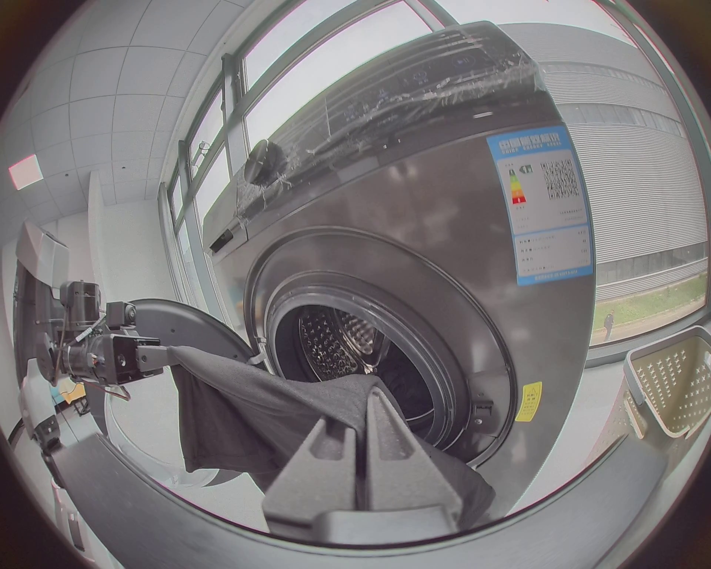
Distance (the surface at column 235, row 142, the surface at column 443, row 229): 171.5 cm
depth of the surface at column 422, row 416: 29.0 cm
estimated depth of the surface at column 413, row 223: 14.6 cm
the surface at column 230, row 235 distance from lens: 29.3 cm
